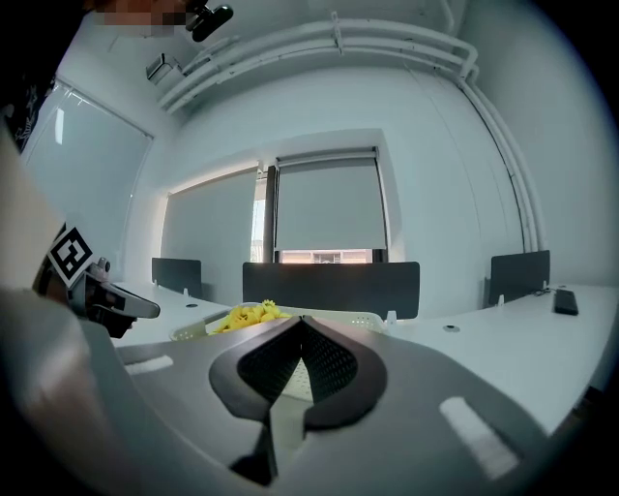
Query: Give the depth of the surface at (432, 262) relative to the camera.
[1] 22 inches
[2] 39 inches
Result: [1]
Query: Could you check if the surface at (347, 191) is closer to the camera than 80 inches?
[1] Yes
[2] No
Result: [1]
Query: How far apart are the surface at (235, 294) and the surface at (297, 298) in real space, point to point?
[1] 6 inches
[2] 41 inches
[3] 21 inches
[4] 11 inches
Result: [3]
